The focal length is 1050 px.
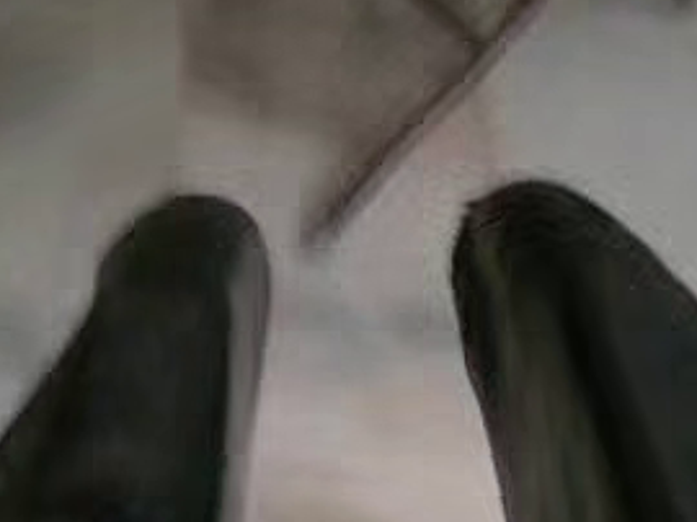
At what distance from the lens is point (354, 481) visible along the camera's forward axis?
79.0cm

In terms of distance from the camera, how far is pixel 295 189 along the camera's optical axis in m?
0.86

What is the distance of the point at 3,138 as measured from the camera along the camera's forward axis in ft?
2.77

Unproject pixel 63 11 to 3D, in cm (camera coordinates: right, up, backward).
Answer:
(-24.7, 21.4, -93.0)

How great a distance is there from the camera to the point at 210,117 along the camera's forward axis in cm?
89.3

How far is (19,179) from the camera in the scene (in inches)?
32.63

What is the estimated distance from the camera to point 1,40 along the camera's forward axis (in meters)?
0.90

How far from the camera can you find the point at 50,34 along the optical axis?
91.2 cm

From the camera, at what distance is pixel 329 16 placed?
99.4 centimetres

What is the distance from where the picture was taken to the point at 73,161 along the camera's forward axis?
845 millimetres
